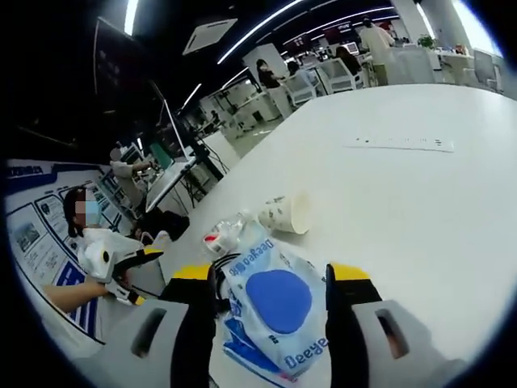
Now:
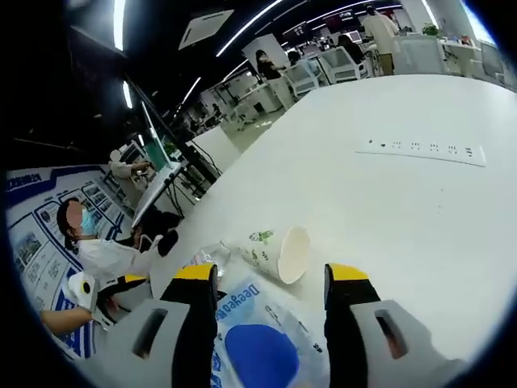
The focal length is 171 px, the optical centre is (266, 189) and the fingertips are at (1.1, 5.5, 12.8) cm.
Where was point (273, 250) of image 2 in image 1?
[287, 207]
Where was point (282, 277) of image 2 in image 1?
[294, 228]
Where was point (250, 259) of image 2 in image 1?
[266, 218]
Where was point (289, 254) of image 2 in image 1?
[298, 211]
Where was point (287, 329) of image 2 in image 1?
[298, 270]
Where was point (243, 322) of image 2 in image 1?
[261, 270]
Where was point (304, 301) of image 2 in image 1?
[310, 252]
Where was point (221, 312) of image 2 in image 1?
[241, 265]
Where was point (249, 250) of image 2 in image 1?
[265, 211]
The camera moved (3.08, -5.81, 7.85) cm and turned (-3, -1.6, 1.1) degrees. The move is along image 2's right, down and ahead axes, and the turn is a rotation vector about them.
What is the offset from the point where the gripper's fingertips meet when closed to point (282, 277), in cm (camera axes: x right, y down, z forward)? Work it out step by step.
Match in image 1: (294, 228)
Lens distortion: too large to triangulate
Depth by eye ≈ 17.4 cm
Right of the camera ≈ 1.8 cm
Down from the camera ≈ 10.0 cm
From the fingertips = (right, down, depth) − fingertips = (1.8, 10.0, 17.4) − (1.1, 5.5, 12.8) = (0.7, 4.5, 4.6) cm
Is that point where the fingertips would close? no
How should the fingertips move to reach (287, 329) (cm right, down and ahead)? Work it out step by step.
Match in image 1: (298, 270)
Lens distortion: too large to triangulate
Depth by eye ≈ 14.3 cm
Right of the camera ≈ 2.3 cm
Down from the camera ≈ 15.8 cm
From the fingertips = (right, down, depth) − fingertips = (2.3, 15.8, 14.3) − (1.1, 5.5, 12.8) = (1.2, 10.3, 1.5) cm
Is that point where the fingertips would close? no
